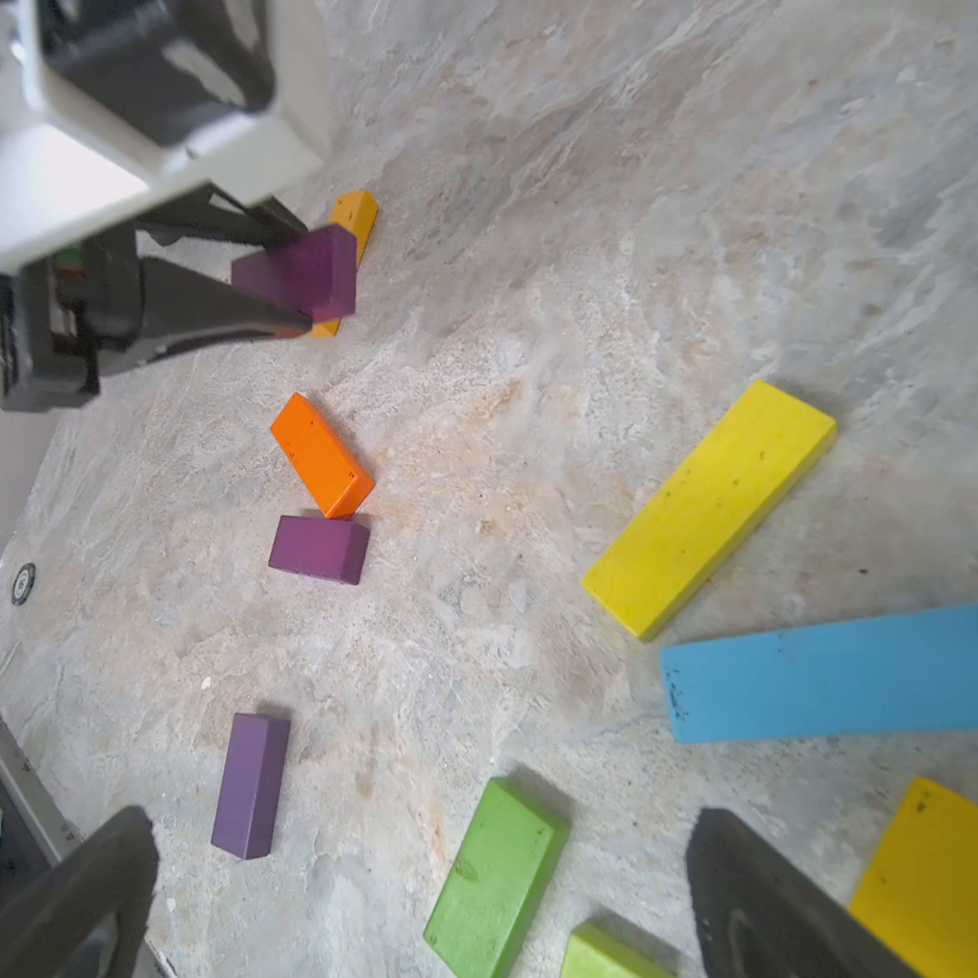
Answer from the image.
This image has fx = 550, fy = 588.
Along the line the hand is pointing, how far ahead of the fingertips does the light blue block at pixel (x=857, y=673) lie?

5.9 cm

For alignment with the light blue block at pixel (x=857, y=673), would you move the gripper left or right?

right

